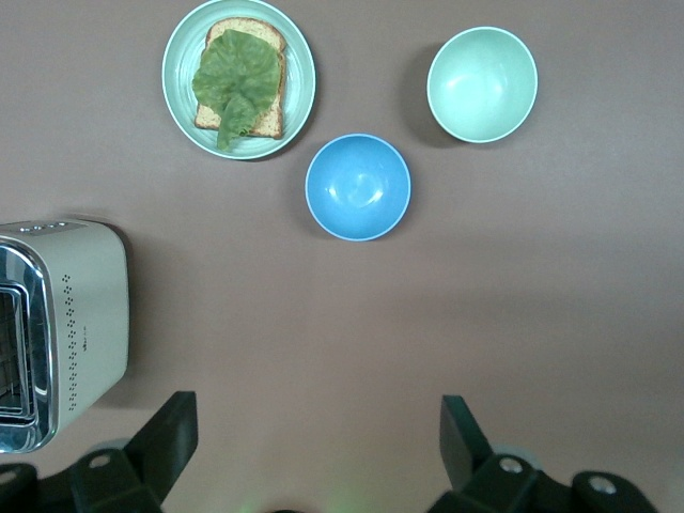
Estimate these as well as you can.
Estimate how far pixel (263, 63) lies from pixel (220, 67) in the physical scene. -> 5.5 cm
Give me the depth of pixel (220, 67). -> 52.5 cm
How much is the distance from pixel (635, 470) to pixel (154, 68)? -> 94.6 cm
